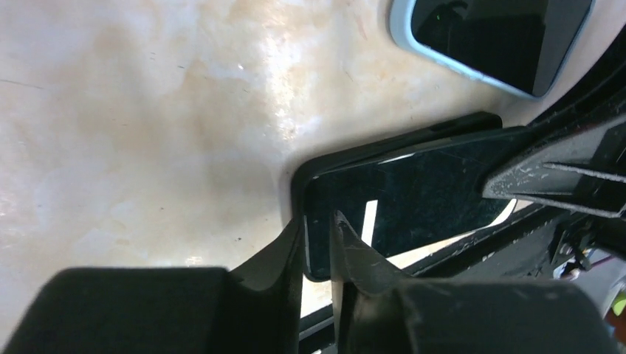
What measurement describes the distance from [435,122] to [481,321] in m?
0.176

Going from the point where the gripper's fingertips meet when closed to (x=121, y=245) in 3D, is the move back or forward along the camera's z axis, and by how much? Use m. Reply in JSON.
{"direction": "back", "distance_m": 0.020}

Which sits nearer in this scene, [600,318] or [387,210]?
[600,318]

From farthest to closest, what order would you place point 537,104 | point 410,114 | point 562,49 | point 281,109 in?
point 537,104
point 562,49
point 410,114
point 281,109

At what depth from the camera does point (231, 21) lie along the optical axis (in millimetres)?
116

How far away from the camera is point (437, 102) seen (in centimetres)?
18.5

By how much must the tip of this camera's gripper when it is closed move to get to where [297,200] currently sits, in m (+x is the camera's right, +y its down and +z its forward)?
(-0.010, -0.008, 0.006)

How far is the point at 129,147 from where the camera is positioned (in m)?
0.116

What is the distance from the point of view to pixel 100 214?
12.1 cm

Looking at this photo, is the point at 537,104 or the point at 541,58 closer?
the point at 541,58

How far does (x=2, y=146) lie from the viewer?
0.099 m

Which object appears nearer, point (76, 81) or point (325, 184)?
point (76, 81)

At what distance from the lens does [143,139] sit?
0.117 metres

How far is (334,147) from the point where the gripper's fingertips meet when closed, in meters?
0.037

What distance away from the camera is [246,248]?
161 mm

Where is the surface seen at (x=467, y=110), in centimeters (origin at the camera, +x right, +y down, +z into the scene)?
(9.5, -4.2, 20.2)

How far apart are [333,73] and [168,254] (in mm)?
110

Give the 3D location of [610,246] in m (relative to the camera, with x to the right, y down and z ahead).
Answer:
(0.353, 0.084, 0.380)

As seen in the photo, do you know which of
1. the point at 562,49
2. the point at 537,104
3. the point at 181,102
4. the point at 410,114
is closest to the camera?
the point at 181,102

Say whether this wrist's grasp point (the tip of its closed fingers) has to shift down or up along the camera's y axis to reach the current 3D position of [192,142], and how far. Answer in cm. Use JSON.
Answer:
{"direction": "up", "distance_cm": 3.3}

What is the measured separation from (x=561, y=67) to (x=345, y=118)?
165 mm

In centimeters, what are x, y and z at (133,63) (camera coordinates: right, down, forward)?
(-6.2, -3.8, 10.6)

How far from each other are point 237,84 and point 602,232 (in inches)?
18.68

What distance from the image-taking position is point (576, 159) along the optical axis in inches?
7.04

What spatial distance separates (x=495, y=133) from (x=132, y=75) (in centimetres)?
18.2

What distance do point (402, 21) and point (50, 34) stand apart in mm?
127

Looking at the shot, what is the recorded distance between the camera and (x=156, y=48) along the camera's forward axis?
0.108 m
